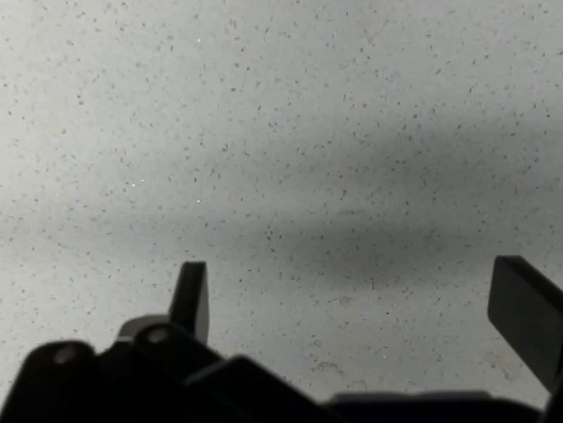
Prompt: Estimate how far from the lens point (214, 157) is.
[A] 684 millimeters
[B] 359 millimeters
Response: B

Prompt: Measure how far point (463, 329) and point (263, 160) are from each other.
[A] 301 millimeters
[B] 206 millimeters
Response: B

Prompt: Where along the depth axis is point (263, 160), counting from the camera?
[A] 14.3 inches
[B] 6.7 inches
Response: A

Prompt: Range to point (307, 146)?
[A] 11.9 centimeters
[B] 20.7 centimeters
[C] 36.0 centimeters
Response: C

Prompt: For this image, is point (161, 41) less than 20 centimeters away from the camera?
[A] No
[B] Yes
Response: A

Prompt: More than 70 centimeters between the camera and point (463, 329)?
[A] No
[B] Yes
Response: A

